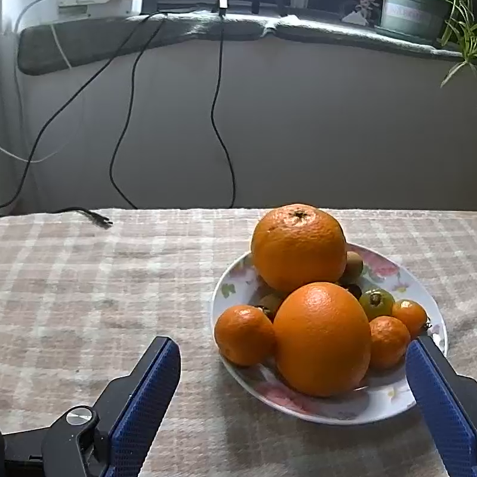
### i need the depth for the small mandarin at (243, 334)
21 cm.

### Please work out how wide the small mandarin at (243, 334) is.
3 cm.

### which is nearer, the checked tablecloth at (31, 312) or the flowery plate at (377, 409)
The flowery plate.

